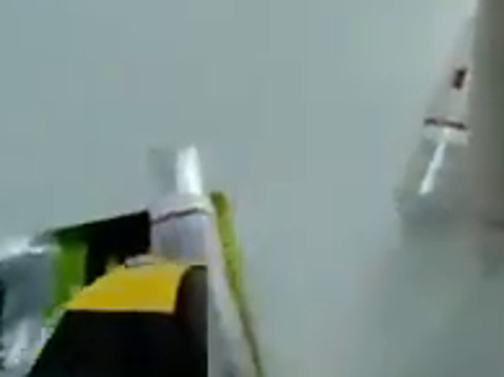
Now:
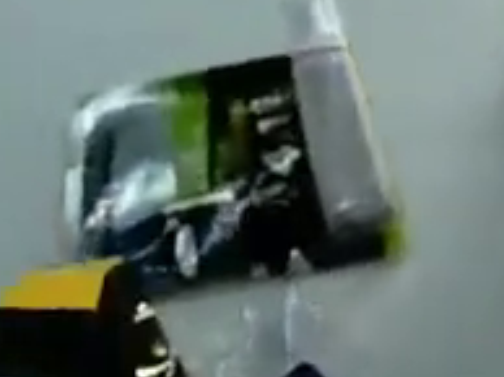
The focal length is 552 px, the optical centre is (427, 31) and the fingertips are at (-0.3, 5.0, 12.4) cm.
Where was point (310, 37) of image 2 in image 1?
[171, 197]
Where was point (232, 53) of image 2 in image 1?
[110, 205]
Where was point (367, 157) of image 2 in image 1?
[223, 329]
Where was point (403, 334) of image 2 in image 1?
out of view
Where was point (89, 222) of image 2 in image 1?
out of view
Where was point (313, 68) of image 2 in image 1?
[168, 234]
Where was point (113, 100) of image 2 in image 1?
[4, 248]
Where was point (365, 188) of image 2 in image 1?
[219, 364]
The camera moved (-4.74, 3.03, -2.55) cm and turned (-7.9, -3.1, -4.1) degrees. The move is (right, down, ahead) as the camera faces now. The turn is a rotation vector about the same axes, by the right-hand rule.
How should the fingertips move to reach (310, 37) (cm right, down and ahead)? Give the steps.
In image 1: (171, 197)
Lens distortion: too large to triangulate
Depth ≈ 24.9 cm
Right of the camera = (x − centre x) × depth / focal length = (310 − 427) × 24.9 / 552 = -5.3 cm
Down from the camera = (y − centre y) × depth / focal length = (37 − 31) × 24.9 / 552 = 0.3 cm
Offset = (right, down, depth) − fingertips = (-5.3, 0.3, 24.9) − (-0.3, 5.0, 12.4) = (-5.0, -4.7, 12.5) cm
If I closed now, would that point be between the fingertips? no
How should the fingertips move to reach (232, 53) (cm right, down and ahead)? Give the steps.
In image 1: (110, 205)
Lens distortion: too large to triangulate
Depth ≈ 28.4 cm
Right of the camera ≈ -10.5 cm
Down from the camera ≈ 1.1 cm
Offset = (right, down, depth) − fingertips = (-10.5, 1.1, 28.4) − (-0.3, 5.0, 12.4) = (-10.2, -3.9, 16.0) cm
If I closed now, would that point be between the fingertips? no
